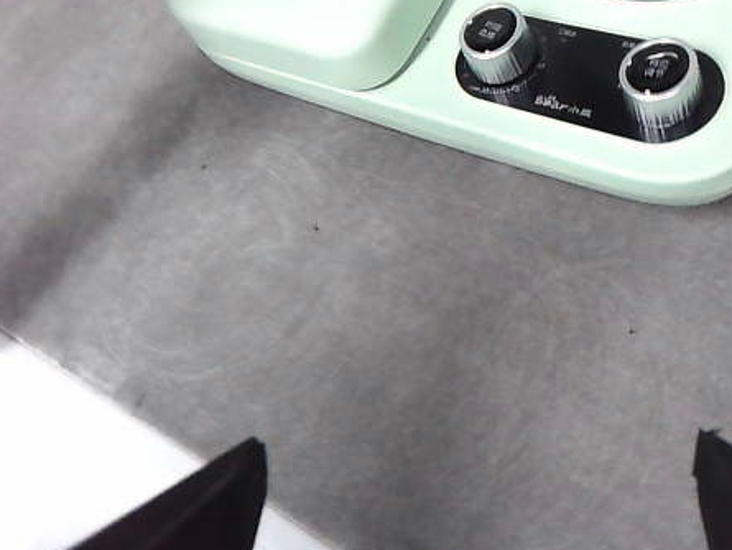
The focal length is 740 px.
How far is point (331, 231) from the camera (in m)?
0.437
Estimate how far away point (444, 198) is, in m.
0.417
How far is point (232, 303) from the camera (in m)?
0.441
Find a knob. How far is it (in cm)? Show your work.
Position in the image: (499, 45)
Opposite edges: (480, 11), (514, 78)
Apparent size = √((514 − 480)² + (78 − 11)²) = 75 px
Actual size ≈ 3.6 cm
Distance = focal length × actual size / apparent size = 740 × 3.6 / 75 = 35.5 cm
